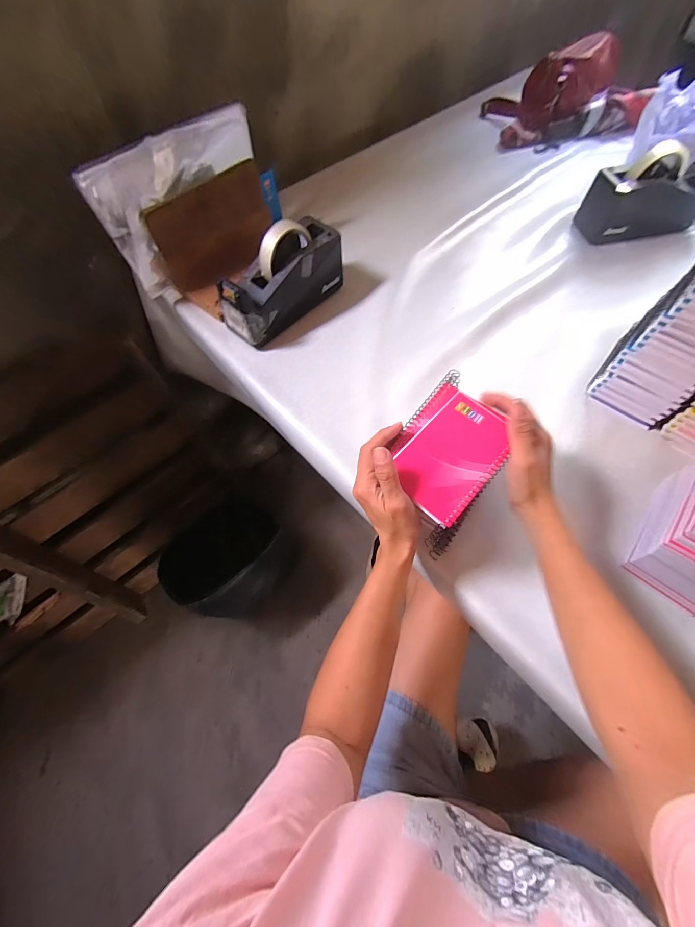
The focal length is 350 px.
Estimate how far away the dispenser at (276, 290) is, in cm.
53.7
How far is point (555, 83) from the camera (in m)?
0.733
